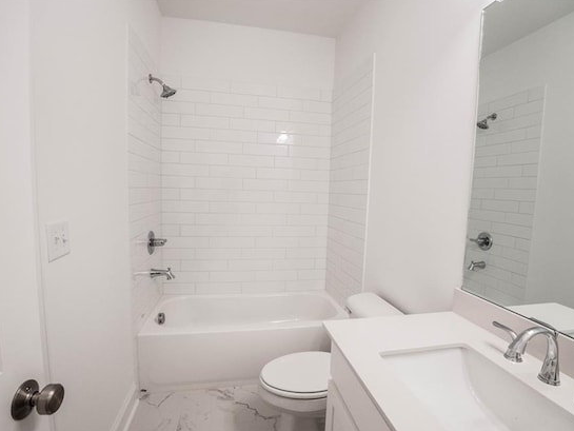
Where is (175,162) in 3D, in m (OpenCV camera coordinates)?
(-0.90, -0.43, 2.33)

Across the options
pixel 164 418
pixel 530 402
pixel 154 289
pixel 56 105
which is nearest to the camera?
pixel 530 402

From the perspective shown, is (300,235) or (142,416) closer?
(142,416)

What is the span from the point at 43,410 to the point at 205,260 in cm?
195

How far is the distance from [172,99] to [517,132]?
2248 mm

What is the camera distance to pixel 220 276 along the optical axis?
2.47 meters

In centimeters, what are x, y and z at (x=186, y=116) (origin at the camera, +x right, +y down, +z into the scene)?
(-80, -79, 231)

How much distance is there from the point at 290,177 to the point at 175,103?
109cm

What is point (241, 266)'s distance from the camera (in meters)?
2.50

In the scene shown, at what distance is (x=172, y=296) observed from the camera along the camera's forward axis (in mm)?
2385

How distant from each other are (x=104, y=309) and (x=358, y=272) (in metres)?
1.48

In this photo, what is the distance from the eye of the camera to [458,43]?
116cm

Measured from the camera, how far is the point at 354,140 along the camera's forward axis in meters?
2.07

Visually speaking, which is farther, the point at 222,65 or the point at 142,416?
the point at 222,65

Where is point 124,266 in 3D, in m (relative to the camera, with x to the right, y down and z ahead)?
(-0.89, 0.28, 1.59)

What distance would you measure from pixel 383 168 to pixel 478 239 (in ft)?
2.47

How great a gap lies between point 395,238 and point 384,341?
2.50ft

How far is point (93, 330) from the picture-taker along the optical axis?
123 cm

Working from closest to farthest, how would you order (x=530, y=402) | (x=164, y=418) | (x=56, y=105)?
(x=530, y=402) < (x=56, y=105) < (x=164, y=418)

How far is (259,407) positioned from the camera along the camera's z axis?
1762mm

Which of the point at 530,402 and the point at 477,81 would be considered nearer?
the point at 530,402

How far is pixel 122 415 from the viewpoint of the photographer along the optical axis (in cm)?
155

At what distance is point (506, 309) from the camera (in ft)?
3.07
